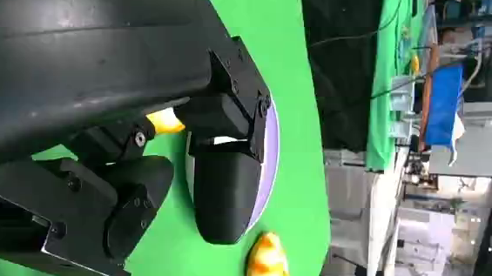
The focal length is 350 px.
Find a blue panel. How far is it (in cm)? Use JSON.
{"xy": [443, 101], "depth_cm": 103.8}
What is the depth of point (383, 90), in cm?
95.4
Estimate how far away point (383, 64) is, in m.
0.916
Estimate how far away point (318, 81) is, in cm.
101.4
